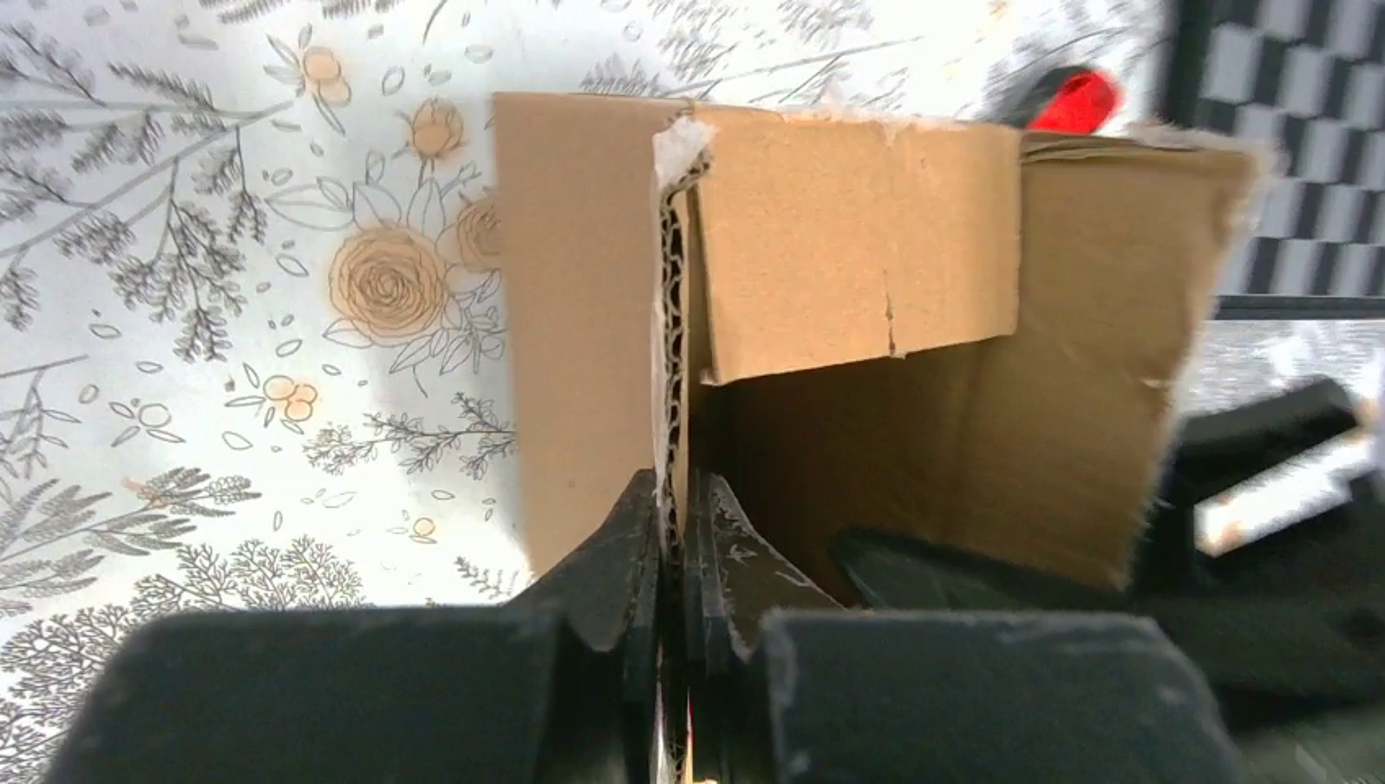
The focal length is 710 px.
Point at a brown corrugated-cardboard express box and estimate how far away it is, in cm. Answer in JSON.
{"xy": [863, 311], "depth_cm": 13.5}
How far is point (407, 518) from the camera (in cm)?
26.7
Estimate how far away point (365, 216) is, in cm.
24.0
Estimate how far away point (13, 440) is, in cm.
21.3
